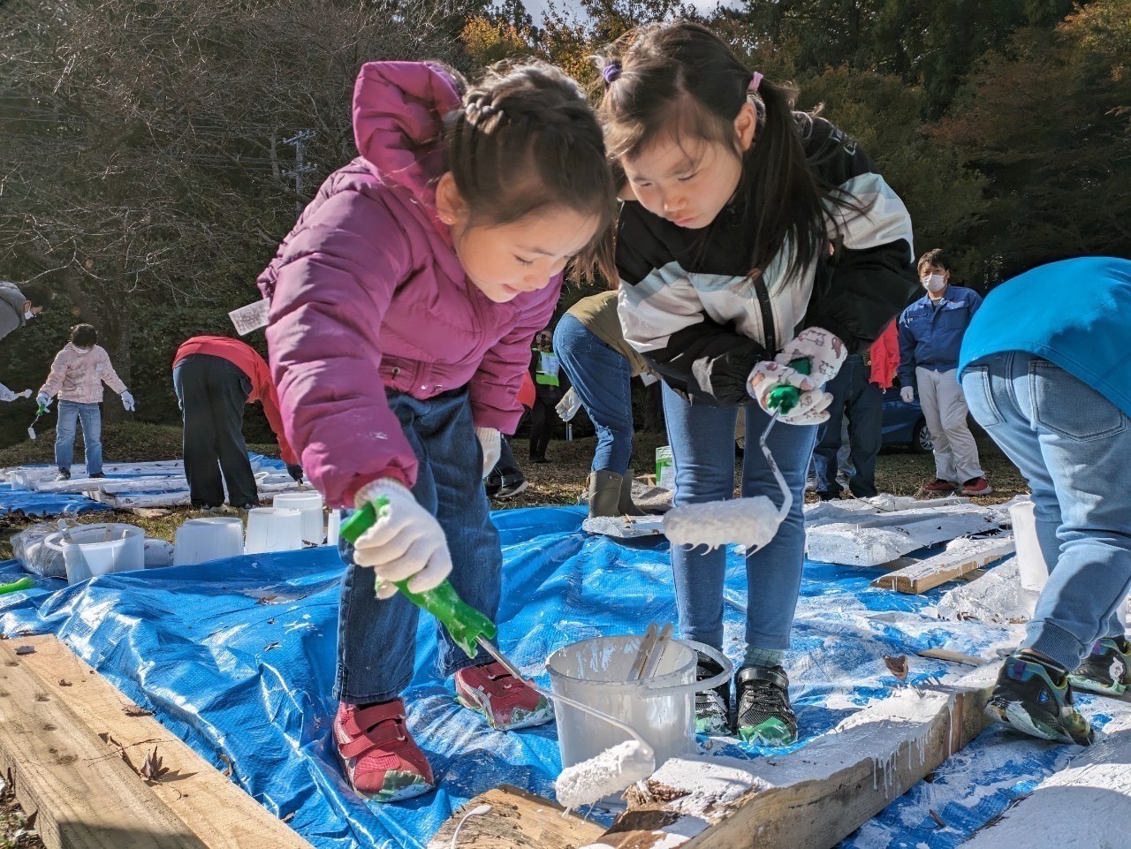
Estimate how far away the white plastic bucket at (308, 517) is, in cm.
441.0
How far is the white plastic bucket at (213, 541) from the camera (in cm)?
386.1
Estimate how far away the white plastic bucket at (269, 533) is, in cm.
414.5
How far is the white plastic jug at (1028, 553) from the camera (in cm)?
282.6
